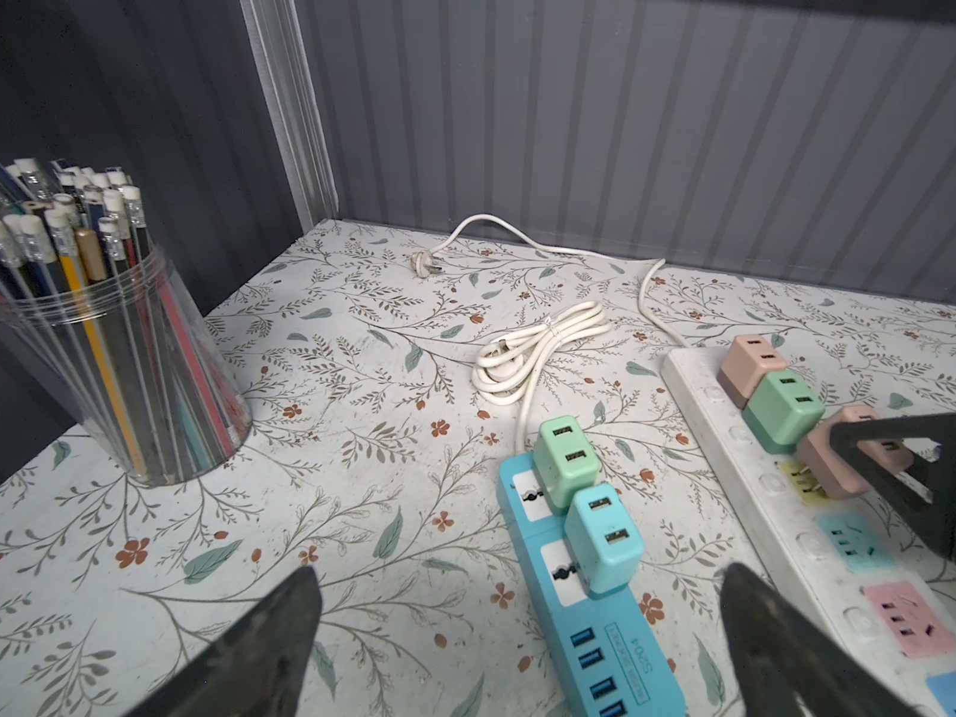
Which of the white power strip located at <770, 496> or the blue power strip located at <603, 640> would come nearer the other if slid leftward in the camera's view? Answer: the white power strip
Which way should the camera turn, right or left, for the plug located at <845, 459> to leave the frame before whatever is at the centre of the current view does? Answer: left
Consider two statements: the plug located at <845, 459> is to the right of the blue power strip located at <603, 640>, and the plug located at <845, 459> is to the left of the blue power strip located at <603, 640>. Which statement fails, the second claim or the first claim? Answer: the second claim
If your eyes travel down the frame, which of the white power strip located at <770, 496> or the blue power strip located at <603, 640> is the final one they meet? Answer: the blue power strip
